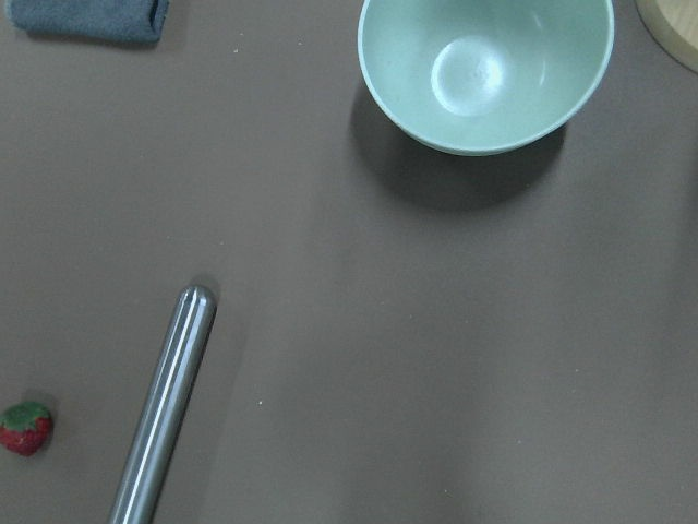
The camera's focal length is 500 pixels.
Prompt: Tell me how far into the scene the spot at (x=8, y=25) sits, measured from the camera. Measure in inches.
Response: I'd say 15.4 in.

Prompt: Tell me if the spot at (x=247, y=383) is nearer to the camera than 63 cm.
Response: Yes

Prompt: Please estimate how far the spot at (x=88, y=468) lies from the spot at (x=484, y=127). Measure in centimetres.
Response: About 34.5 cm apart.

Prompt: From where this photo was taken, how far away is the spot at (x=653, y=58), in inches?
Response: 12.1 in, roughly.

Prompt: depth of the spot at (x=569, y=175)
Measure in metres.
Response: I'd say 0.309 m.

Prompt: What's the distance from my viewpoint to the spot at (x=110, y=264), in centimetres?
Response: It's roughly 35.5 cm from the lens.

